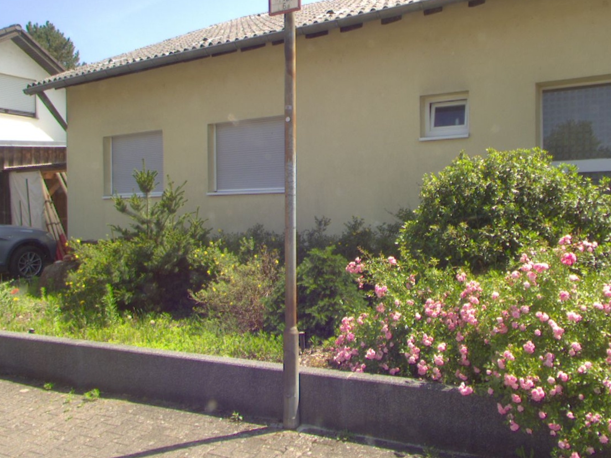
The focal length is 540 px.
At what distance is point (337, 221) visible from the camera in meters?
8.41

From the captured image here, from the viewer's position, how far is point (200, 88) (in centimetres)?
973

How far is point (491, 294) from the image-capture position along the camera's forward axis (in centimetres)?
382

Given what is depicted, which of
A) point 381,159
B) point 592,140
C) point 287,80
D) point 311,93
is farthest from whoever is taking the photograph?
point 311,93

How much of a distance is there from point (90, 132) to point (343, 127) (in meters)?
5.92

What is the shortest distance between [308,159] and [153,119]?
353cm

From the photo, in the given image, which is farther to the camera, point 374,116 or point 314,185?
point 314,185

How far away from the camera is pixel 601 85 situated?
689 cm

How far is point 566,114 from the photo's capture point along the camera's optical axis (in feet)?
23.4

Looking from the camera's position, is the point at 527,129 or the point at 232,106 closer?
the point at 527,129

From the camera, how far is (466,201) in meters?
4.78

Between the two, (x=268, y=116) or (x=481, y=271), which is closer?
(x=481, y=271)

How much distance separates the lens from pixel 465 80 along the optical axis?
737 centimetres

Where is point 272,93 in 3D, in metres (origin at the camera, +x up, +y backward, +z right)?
(2.15, -8.90, -0.55)

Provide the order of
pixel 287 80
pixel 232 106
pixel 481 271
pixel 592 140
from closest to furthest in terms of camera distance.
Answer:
pixel 287 80
pixel 481 271
pixel 592 140
pixel 232 106

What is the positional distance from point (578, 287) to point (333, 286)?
2.39 m

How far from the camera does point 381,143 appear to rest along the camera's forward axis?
800cm

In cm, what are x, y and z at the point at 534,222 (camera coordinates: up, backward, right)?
(5, -435, 181)

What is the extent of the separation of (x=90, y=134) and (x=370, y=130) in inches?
251

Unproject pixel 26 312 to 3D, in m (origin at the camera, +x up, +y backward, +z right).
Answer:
(-1.04, -7.04, -3.64)

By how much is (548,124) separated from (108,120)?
821 cm

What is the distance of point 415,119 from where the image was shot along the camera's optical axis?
25.3 ft

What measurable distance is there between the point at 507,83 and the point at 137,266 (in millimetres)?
5306
